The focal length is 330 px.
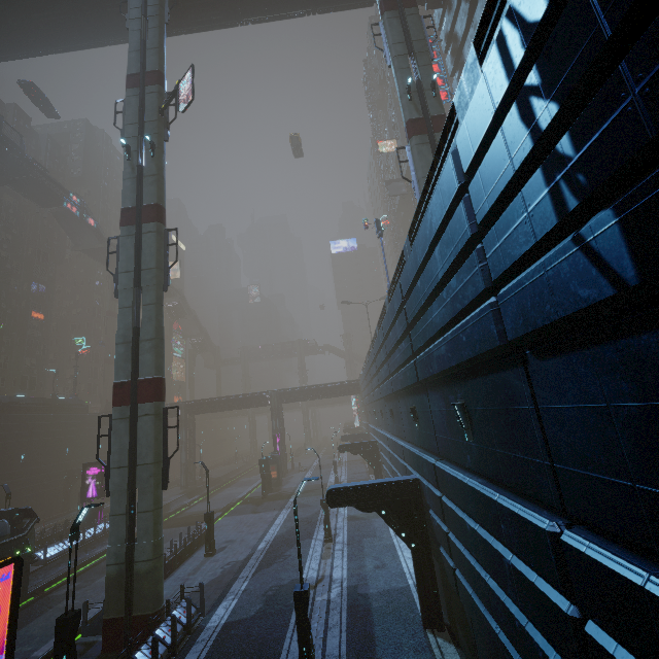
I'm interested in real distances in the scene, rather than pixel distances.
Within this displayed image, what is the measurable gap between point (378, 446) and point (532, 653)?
82.6 feet

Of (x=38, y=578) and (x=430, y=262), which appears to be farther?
(x=38, y=578)

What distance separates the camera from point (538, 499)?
525 centimetres

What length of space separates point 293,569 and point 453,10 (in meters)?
44.8

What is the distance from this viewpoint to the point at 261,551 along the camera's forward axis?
20531 mm

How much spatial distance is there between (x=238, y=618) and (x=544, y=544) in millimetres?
14568

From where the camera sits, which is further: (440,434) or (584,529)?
(440,434)

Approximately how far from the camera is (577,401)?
3.77m

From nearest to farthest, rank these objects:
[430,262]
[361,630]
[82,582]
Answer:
[430,262]
[361,630]
[82,582]

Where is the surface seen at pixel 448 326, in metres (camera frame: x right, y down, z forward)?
(2.64, -0.06, 7.31)

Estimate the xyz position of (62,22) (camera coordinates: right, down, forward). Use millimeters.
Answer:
(-21895, -25186, 27000)

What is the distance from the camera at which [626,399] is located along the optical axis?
3102mm

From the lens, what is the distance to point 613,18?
8.28 feet

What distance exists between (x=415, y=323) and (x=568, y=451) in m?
6.81

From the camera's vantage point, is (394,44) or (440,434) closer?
(440,434)

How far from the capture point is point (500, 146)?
4.25 metres

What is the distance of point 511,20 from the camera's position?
372cm

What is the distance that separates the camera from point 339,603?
1380 centimetres

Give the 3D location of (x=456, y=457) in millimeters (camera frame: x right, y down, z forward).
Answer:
(3244, 3271, 8406)

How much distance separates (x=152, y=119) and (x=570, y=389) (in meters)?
22.9

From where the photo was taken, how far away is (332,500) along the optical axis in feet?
41.3

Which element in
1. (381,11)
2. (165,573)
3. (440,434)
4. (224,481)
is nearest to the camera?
(440,434)

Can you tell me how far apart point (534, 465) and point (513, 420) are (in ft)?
2.32
